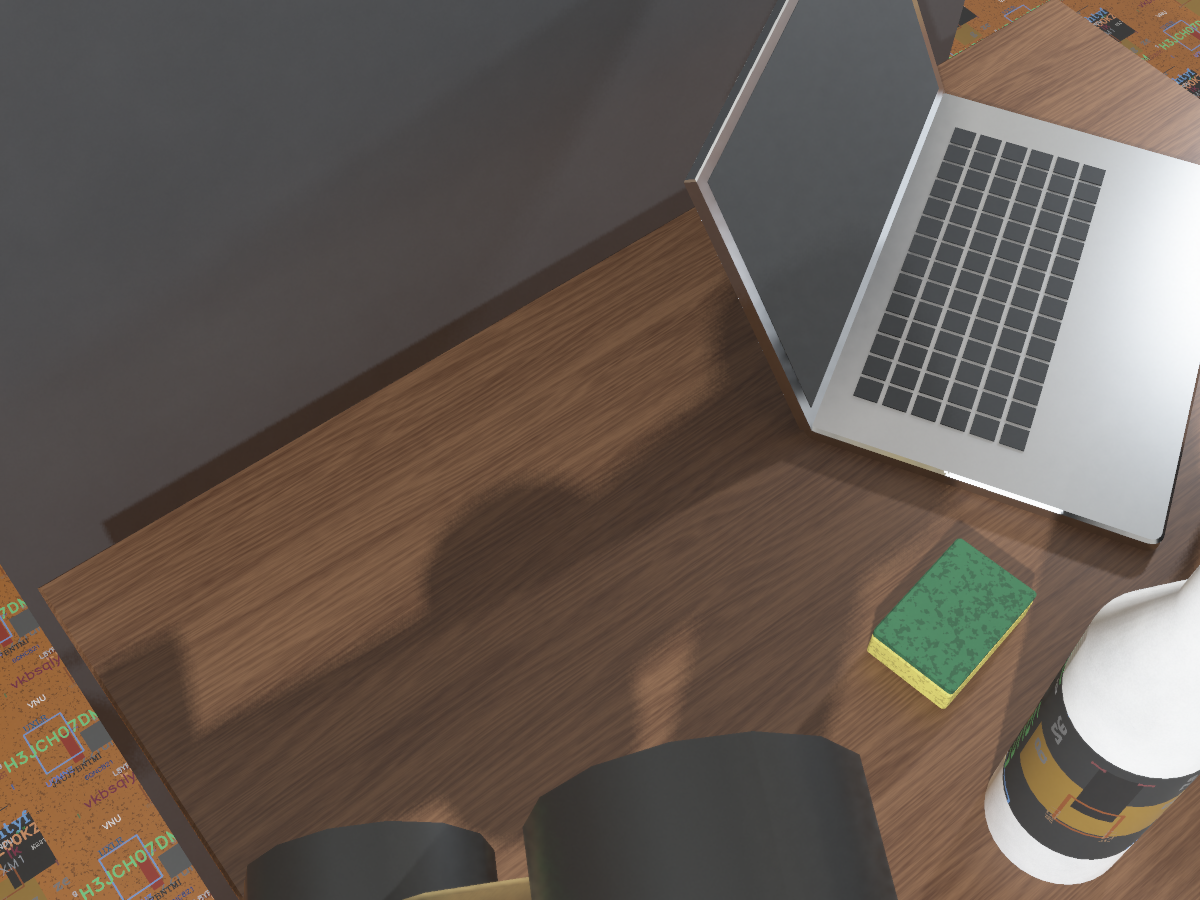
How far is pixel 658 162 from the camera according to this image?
1145 mm

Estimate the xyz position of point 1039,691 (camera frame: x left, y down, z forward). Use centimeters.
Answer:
(-25.1, 13.8, 84.0)

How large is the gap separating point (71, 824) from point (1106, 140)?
1.314 meters

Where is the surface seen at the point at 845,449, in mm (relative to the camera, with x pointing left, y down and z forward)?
(-155, 0, 927)

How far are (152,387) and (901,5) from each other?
22.44 inches

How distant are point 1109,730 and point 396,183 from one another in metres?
0.563

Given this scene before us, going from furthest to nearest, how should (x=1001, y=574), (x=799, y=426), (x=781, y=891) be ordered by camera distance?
(x=799, y=426), (x=1001, y=574), (x=781, y=891)

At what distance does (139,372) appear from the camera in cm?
92.9

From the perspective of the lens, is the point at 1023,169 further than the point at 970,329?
Yes

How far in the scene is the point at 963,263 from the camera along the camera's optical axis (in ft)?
3.295

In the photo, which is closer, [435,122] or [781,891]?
[781,891]

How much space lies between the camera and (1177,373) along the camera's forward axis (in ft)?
3.134

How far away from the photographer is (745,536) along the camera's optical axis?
2.931 ft

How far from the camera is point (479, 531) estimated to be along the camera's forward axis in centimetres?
89.1

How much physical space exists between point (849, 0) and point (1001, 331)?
0.237 metres

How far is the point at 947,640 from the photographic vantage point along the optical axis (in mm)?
828

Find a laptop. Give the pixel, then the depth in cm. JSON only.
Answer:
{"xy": [957, 272], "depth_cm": 100.0}

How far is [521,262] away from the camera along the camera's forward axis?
44.02 inches
